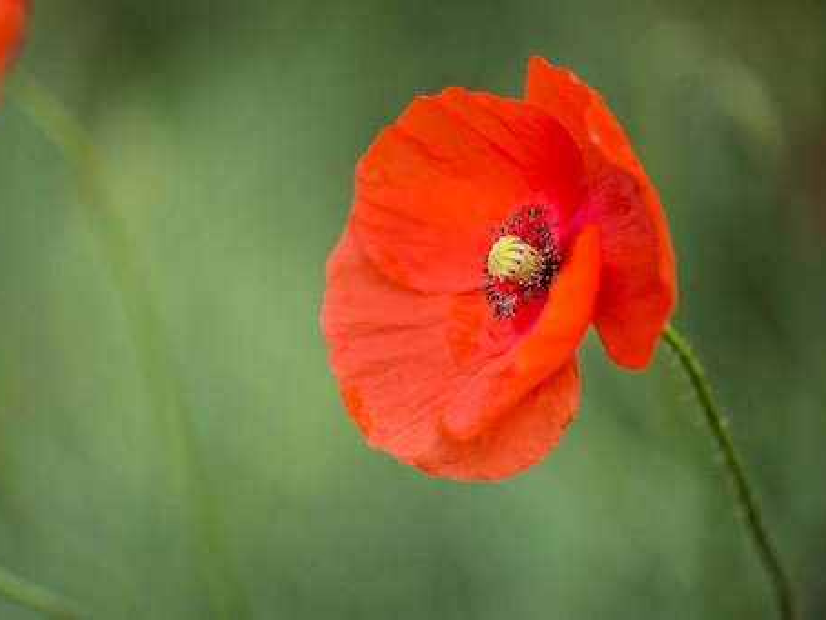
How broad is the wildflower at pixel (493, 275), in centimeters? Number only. 6.4
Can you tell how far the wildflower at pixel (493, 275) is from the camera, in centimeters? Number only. 33.8
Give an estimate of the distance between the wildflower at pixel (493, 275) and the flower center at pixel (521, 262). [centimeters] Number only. 0.5
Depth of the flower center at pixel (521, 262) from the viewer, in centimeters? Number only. 33.6
